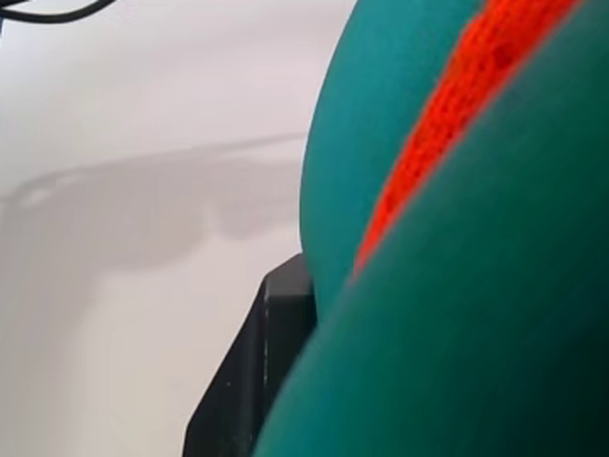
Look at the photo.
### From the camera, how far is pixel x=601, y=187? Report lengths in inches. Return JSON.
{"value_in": 1.9}

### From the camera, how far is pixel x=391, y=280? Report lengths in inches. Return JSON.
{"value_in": 2.2}

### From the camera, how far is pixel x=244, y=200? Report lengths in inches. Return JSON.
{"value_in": 14.7}

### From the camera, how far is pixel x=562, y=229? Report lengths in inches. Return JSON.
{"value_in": 2.0}

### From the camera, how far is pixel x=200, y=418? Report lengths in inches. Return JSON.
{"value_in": 3.2}

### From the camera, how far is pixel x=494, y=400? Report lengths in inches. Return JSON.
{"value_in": 2.2}

